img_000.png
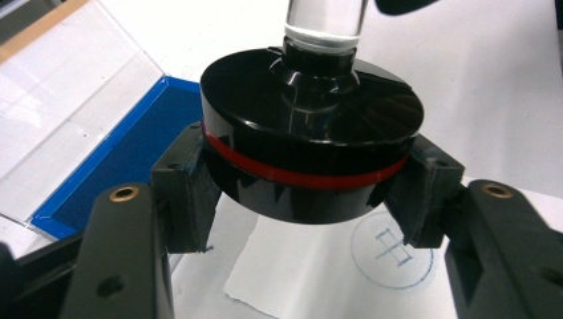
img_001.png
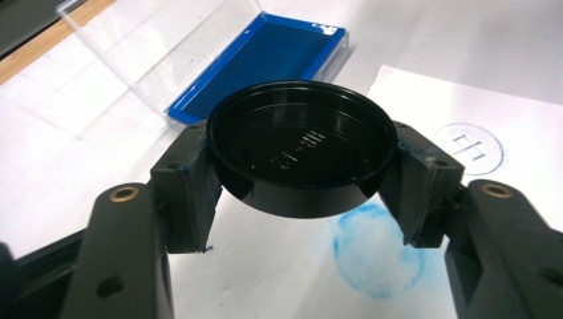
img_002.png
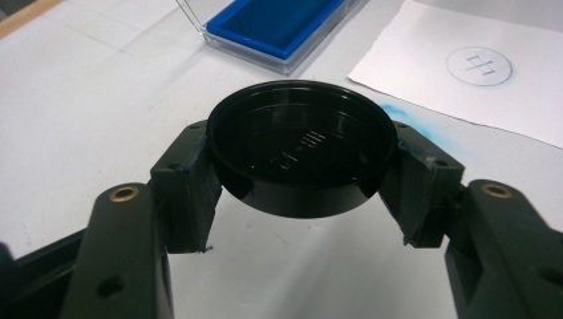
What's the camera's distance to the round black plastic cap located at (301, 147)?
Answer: That's 9.1 centimeters.
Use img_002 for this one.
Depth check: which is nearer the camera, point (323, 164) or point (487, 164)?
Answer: point (323, 164)
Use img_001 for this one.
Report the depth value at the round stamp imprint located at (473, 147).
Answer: Looks like 17.5 centimeters.
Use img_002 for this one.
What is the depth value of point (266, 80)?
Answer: I'd estimate 21.4 centimeters.
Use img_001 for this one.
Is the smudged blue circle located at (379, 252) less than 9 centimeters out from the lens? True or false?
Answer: False.
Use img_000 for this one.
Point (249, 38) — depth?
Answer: Close to 26.9 centimeters.
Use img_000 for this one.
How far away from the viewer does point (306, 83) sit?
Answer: That's 7.9 centimeters.
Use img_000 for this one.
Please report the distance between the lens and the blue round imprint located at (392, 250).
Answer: It's 14.4 centimeters away.
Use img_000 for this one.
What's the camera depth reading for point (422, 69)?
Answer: Point (422, 69) sits about 21.5 centimeters away.
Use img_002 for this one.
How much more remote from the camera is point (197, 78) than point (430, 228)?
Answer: It's 14.9 centimeters farther away.
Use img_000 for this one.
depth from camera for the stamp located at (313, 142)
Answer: The stamp located at (313, 142) sits about 6.5 centimeters away.
